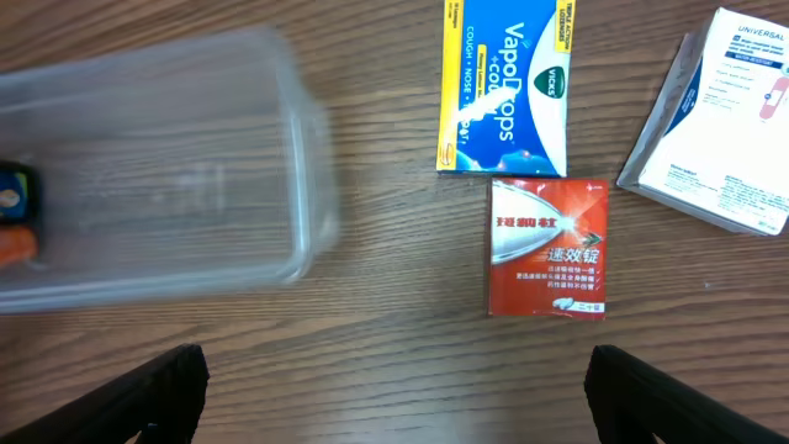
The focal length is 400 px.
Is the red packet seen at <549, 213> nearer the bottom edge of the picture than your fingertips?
no
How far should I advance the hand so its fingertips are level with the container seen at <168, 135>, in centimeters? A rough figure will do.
25 cm
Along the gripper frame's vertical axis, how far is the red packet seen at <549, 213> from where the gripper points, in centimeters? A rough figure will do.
down 3 cm
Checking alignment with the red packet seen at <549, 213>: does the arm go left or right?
right
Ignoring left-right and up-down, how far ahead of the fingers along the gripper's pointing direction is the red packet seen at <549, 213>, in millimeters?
155 mm
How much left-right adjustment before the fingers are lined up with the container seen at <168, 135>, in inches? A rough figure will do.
left 7 in
